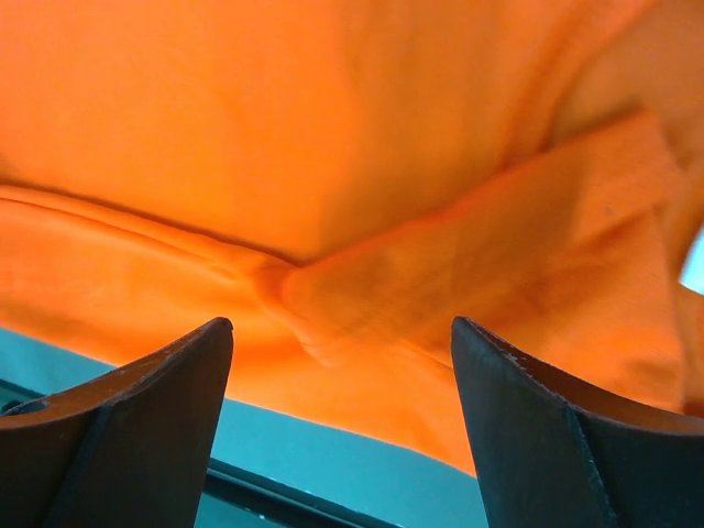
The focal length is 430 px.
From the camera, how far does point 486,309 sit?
0.565 ft

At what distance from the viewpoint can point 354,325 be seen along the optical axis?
177mm

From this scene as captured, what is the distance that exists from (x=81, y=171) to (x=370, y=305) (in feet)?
0.59

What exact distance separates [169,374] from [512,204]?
0.12 meters

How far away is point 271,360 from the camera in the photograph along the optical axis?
0.23m

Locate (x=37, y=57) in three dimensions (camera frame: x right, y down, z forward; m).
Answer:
(-0.157, -0.105, 0.214)

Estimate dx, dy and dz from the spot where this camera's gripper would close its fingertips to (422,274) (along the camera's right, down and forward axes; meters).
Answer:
(0.031, -0.018, 0.018)

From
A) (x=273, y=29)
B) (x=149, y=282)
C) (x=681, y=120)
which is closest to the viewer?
(x=681, y=120)

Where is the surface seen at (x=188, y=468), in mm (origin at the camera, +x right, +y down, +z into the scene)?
(-41, 50, 107)

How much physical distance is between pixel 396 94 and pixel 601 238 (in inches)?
3.50

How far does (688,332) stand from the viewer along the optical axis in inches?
6.01

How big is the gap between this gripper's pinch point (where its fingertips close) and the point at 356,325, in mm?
29

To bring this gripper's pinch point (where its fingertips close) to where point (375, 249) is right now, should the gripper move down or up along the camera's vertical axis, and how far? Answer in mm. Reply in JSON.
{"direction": "up", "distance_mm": 27}

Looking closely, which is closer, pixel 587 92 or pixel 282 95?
pixel 587 92

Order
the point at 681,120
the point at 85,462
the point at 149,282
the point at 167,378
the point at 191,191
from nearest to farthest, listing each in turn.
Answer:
the point at 85,462, the point at 167,378, the point at 681,120, the point at 191,191, the point at 149,282

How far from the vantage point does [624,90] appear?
5.23 inches

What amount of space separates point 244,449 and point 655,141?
0.27 m

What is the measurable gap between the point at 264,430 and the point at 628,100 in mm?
246

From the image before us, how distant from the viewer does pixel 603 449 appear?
2.44 inches

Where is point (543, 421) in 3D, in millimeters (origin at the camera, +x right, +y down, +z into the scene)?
(36, 29, 80)

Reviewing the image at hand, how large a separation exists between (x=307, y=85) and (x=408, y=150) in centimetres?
4.8

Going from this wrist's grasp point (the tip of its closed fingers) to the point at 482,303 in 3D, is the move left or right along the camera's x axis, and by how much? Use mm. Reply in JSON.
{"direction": "right", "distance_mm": 56}

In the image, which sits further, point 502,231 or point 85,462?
point 502,231

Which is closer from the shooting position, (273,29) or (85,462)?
(85,462)

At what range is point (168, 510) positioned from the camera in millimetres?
95

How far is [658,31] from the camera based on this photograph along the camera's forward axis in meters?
0.12

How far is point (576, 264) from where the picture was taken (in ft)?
0.50
